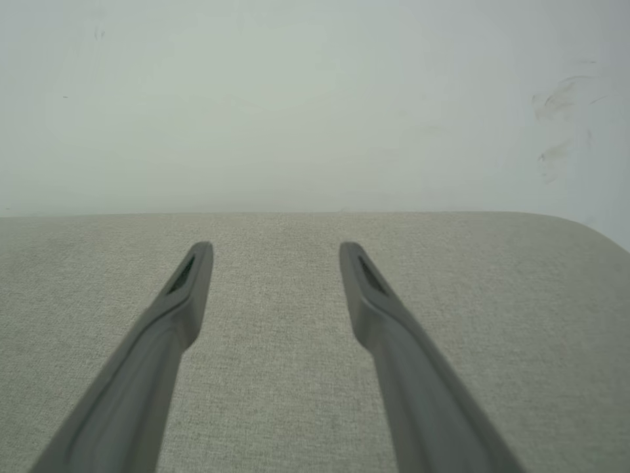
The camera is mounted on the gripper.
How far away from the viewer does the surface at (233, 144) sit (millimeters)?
Roughly 568 millimeters
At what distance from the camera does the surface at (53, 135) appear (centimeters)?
Roughly 55 centimeters
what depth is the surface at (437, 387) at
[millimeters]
Roughly 65 millimeters
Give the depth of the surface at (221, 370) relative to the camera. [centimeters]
Roughly 23 centimeters
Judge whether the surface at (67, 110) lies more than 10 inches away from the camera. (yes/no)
Yes
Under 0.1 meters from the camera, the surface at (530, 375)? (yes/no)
No
